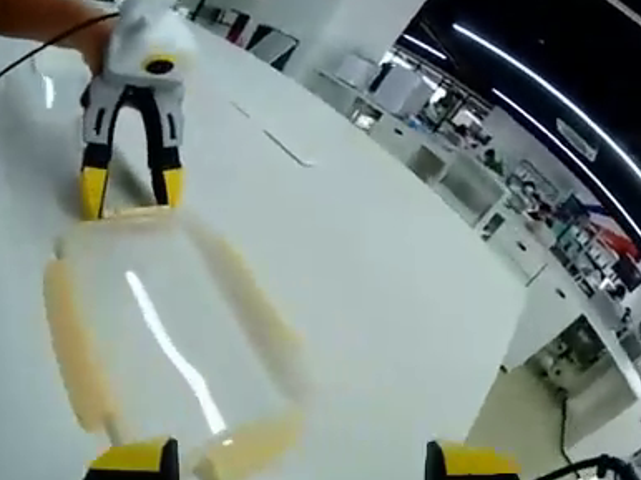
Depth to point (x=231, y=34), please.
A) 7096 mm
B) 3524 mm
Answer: B) 3524 mm
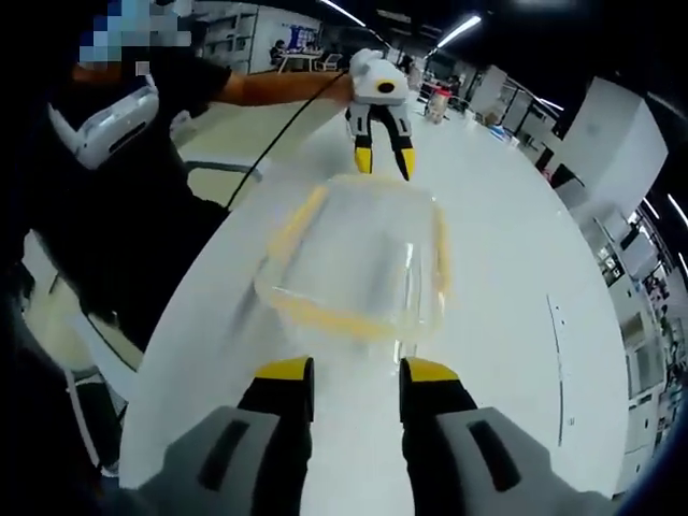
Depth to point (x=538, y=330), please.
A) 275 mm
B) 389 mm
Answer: A) 275 mm
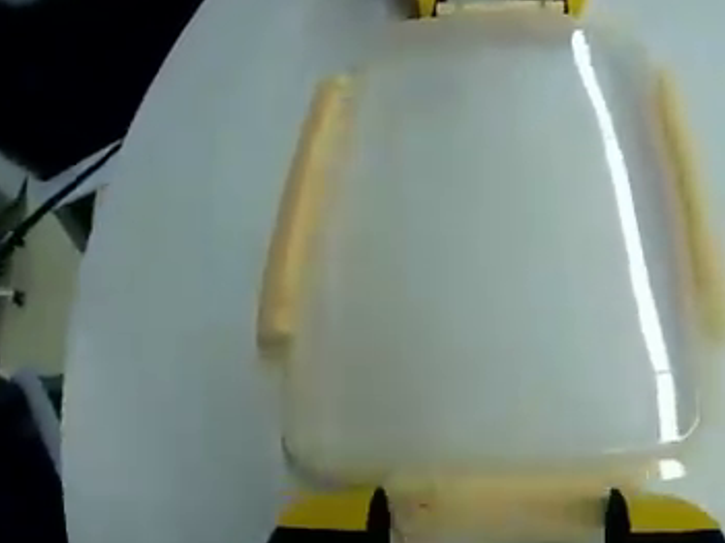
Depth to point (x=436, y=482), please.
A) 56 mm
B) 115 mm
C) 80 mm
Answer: B) 115 mm
